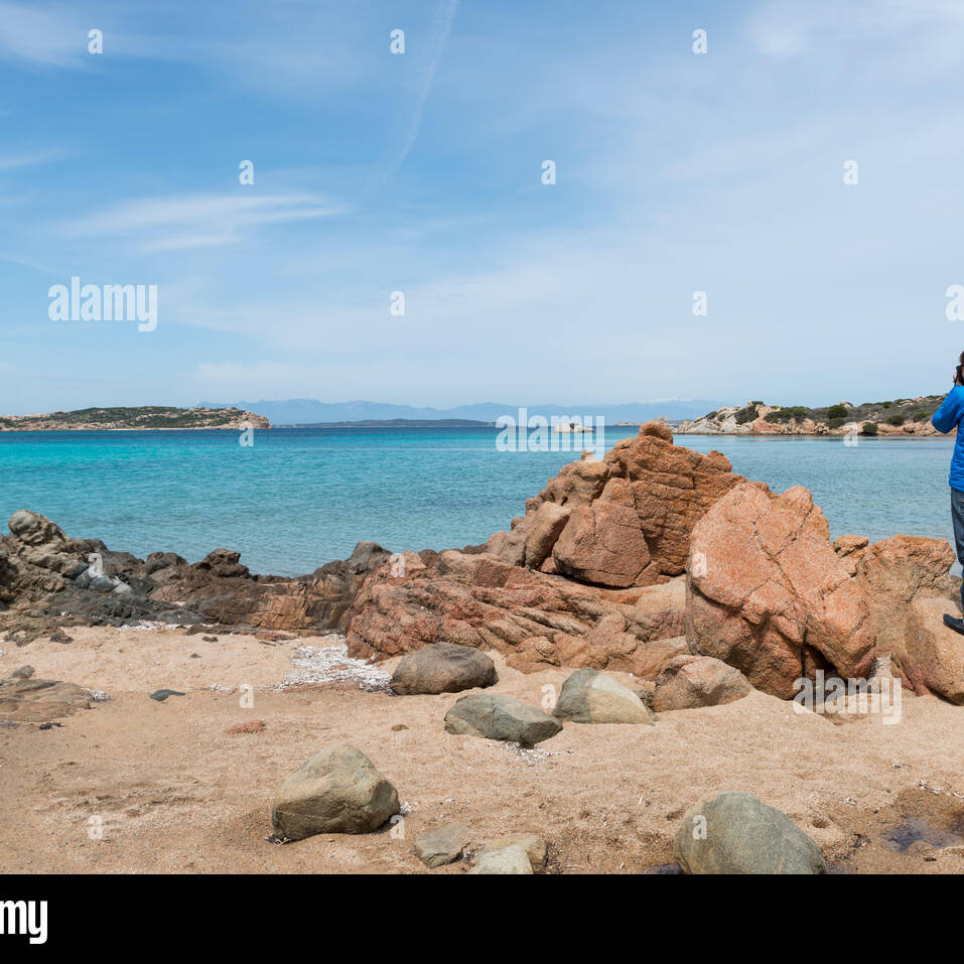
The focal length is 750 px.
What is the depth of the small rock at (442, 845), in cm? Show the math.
Endpoints: (413, 845), (465, 845)
True size ≈ 33.6 cm
Size in pixels = 465 - 413 = 52 px
Distance from the camera = focal length · true size / size in pixels = 750 · 33.6 / 52 = 484.6 cm
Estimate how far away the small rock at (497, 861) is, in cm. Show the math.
Endpoints: (468, 871), (533, 871)
True size ≈ 40.1 cm
Size in pixels = 533 - 468 = 65 px
Distance from the camera = focal length · true size / size in pixels = 750 · 40.1 / 65 = 462.7 cm
